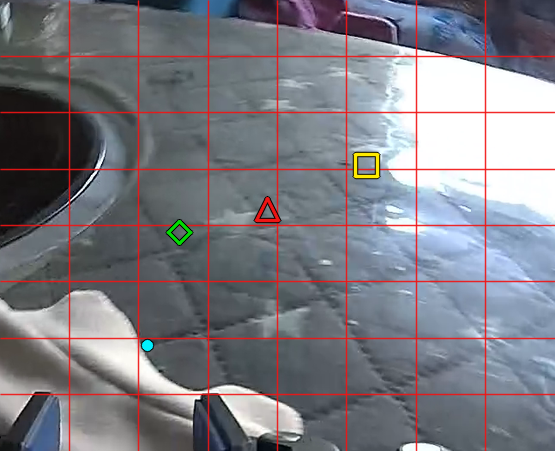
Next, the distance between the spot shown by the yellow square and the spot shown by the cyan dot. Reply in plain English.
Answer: Estimated: 18.1 cm.
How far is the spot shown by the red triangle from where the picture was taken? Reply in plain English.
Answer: Around 31.4 cm.
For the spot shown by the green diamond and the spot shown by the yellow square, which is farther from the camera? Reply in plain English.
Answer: That would be the spot shown by the yellow square.
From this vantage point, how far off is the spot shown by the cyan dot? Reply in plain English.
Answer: That's 23.1 cm.
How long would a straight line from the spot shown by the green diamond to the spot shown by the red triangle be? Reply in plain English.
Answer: I get 4.6 cm.
